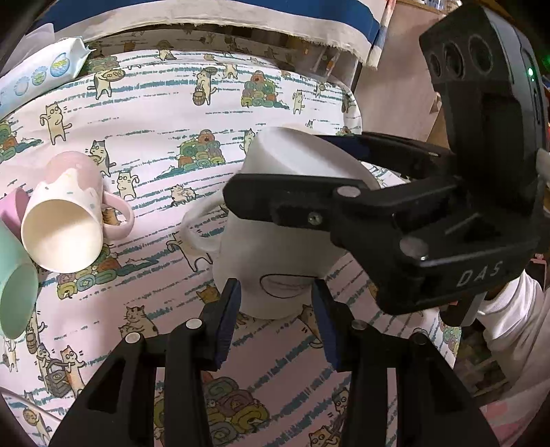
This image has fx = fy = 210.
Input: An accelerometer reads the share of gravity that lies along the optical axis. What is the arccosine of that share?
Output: approx. 49°
